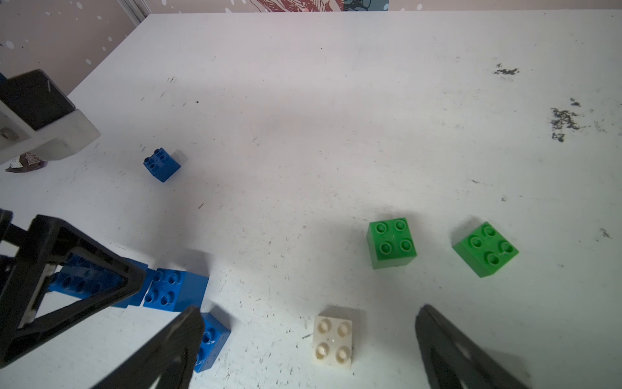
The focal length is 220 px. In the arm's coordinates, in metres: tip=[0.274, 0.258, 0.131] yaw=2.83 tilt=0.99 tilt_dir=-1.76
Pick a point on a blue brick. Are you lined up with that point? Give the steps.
Blue brick: at (160, 165)
Going straight down, the gripper lands at: (333, 321)
Gap right in the picture ≈ -0.223 m
Gap up in the picture ≈ 0.170 m
Picture right, in the arm's axes = (cos(yaw), sin(yaw)) = (cos(2.83), sin(2.83)) = (-0.952, 0.307)
Picture up, in the arm's axes = (-sin(yaw), cos(yaw)) = (-0.307, -0.952)
Move = gap right · picture right + gap up · picture up = -0.223 · (-0.952, 0.307) + 0.170 · (-0.307, -0.952) = (0.160, -0.230) m
Goal = tip + move = (0.274, 0.258) + (0.160, -0.230) = (0.434, 0.028) m
Distance to move = √(0.160² + (-0.230)²) = 0.280 m
Lined up (within 0.02 m)? 0.280 ≥ 0.02, so no
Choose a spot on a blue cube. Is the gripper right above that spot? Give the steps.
Blue cube: at (176, 292)
Going straight down, the gripper lands at: (333, 321)
Gap right in the picture ≈ -0.135 m
Gap up in the picture ≈ 0.019 m
Picture right, in the arm's axes = (cos(yaw), sin(yaw)) = (cos(2.83), sin(2.83)) = (-0.952, 0.307)
Picture up, in the arm's axes = (-sin(yaw), cos(yaw)) = (-0.307, -0.952)
Move = gap right · picture right + gap up · picture up = -0.135 · (-0.952, 0.307) + 0.019 · (-0.307, -0.952) = (0.123, -0.060) m
Goal = tip + move = (0.274, 0.258) + (0.123, -0.060) = (0.397, 0.198) m
Distance to move = √(0.123² + (-0.060)²) = 0.137 m
Lined up (within 0.02 m)? 0.137 ≥ 0.02, so no
